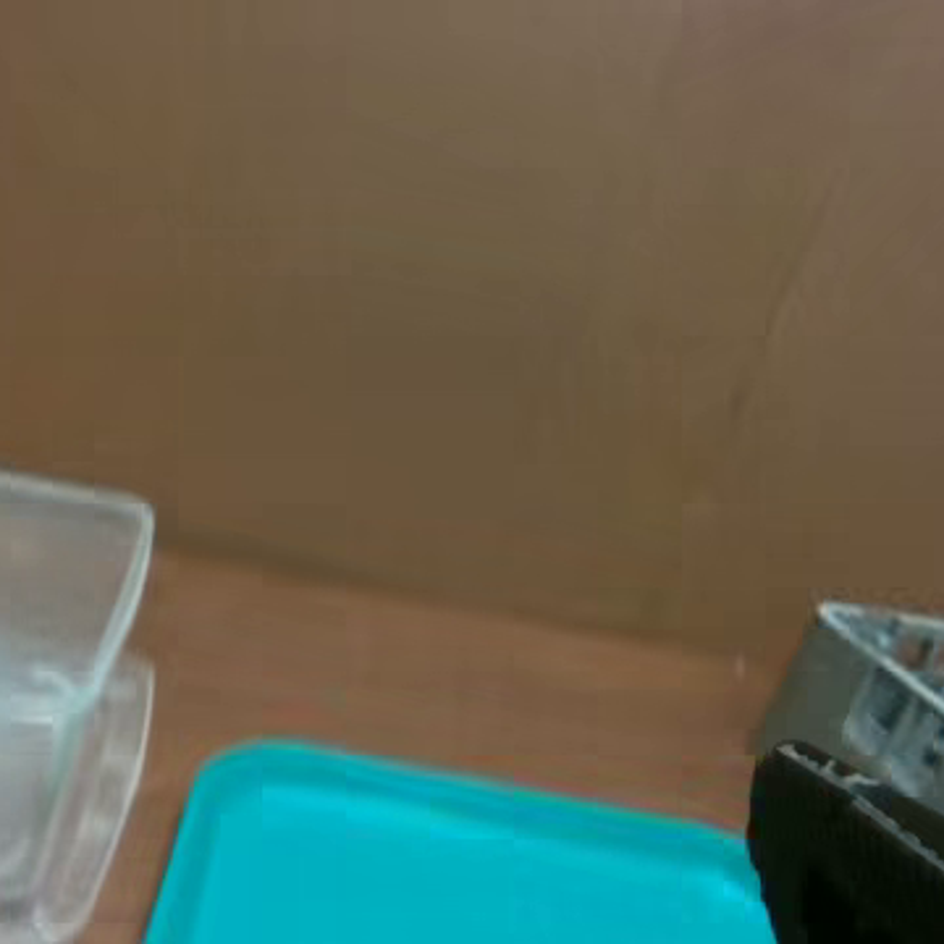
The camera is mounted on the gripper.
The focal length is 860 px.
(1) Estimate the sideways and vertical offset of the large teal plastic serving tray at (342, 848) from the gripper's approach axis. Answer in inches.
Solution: 0.1 to the left, 9.8 down
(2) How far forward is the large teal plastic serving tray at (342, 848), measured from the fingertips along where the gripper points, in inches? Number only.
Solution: 7.9
